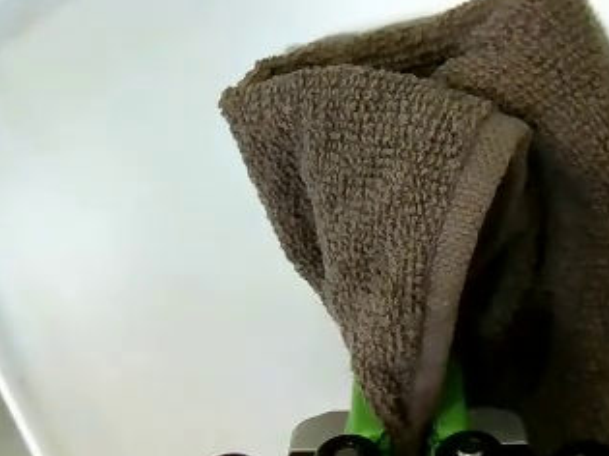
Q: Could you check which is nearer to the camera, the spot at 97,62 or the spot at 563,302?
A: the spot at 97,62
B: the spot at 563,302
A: B
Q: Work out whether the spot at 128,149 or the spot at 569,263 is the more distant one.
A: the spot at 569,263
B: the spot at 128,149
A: B
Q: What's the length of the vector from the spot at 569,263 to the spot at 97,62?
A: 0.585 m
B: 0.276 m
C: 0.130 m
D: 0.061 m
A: C
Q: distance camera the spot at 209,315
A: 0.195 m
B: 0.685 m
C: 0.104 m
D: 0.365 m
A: A
